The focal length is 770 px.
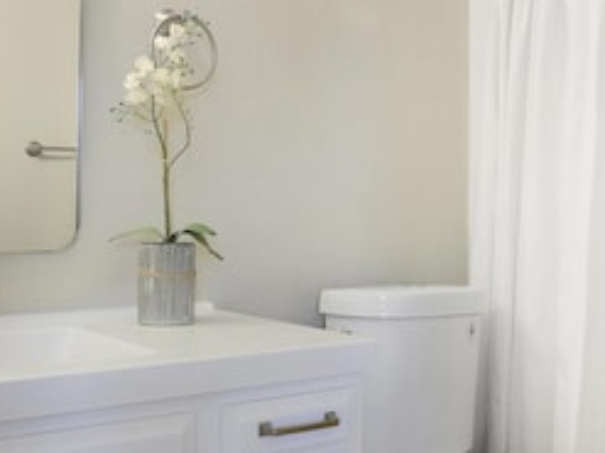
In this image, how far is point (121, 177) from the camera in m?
1.65

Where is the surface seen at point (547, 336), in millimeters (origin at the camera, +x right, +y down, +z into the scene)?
(627, 284, 2042)

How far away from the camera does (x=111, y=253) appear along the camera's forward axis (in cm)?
164

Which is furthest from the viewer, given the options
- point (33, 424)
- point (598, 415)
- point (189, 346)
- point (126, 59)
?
point (598, 415)

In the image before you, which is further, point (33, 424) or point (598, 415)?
point (598, 415)

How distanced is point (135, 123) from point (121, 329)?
18.4 inches

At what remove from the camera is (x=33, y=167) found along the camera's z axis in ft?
5.01

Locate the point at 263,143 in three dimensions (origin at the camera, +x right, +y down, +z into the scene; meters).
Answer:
(-0.10, -0.20, 1.88)

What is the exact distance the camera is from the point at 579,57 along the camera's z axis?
1977 mm

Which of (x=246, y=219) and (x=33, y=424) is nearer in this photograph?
(x=33, y=424)

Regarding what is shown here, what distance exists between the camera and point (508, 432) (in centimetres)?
213

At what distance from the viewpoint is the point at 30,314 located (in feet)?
5.01

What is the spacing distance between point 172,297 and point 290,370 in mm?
376

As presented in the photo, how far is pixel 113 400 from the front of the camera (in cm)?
106

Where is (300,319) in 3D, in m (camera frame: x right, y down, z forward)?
(-0.01, 0.24, 1.97)

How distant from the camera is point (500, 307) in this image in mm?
2145

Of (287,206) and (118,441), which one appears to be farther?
(287,206)

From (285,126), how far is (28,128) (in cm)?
65

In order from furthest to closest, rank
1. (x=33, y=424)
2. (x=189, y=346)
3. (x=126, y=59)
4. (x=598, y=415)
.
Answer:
1. (x=598, y=415)
2. (x=126, y=59)
3. (x=189, y=346)
4. (x=33, y=424)

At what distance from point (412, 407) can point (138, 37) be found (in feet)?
3.49

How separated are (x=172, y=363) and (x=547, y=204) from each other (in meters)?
1.28

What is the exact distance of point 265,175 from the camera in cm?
189

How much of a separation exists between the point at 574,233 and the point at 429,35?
0.70 m
